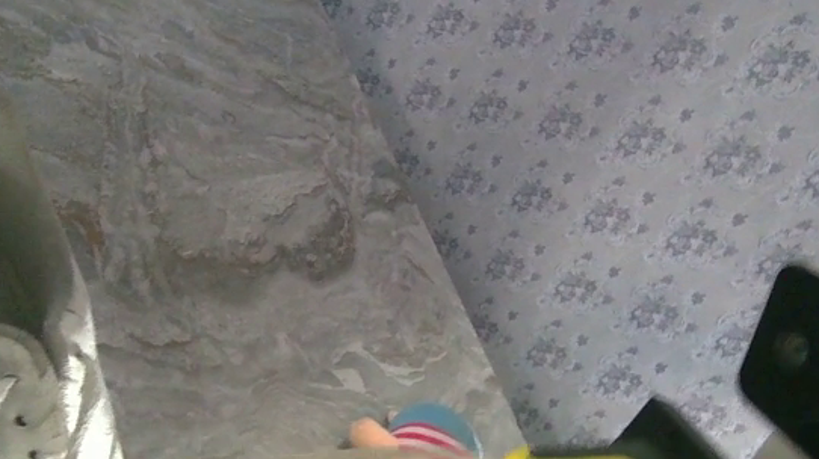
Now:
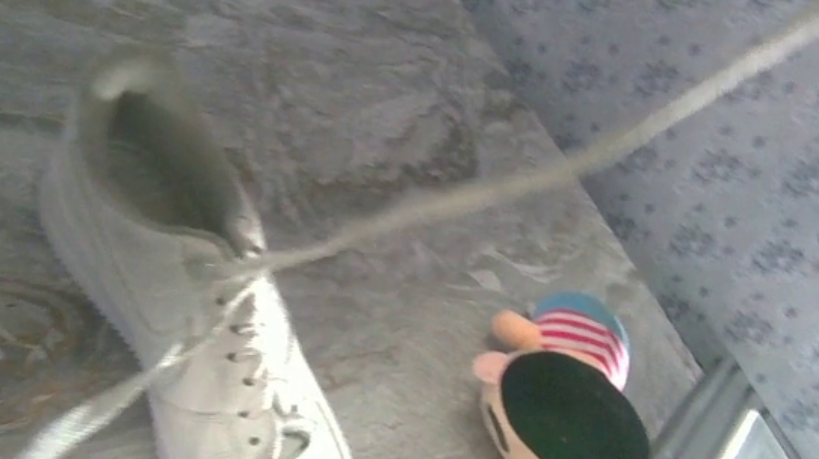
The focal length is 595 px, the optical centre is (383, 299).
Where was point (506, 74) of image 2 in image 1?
[395, 164]
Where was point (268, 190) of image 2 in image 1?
[118, 257]
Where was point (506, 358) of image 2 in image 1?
out of view
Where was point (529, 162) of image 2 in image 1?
[406, 256]
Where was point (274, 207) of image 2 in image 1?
[122, 278]
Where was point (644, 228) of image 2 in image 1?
[505, 334]
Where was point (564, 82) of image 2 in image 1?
[448, 181]
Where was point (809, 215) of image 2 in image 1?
[649, 345]
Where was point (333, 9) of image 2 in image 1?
[226, 68]
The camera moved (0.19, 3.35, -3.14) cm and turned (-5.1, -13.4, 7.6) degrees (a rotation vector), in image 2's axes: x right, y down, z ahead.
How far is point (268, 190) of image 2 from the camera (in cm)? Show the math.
In image 1: (118, 257)
Lens distortion: small
With the camera's turn undone = (118, 257) rotated by (5.1, 13.4, -7.6) degrees = (264, 233)
Parallax in y = 233 - 190 = 43 px
Pixels from centre = 233 - 299 = -66 px
Depth = (focal length · move down - pixels from centre · move ahead) / parallax = (595 · 3.35 - (-66) · (-3.14)) / 43 = (1993.25 - 207.24) / 43 = 1786.01 / 43 = 41.5 cm
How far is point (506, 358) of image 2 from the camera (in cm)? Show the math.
In image 1: out of view, so can't triangulate
Depth ≈ 39.8 cm
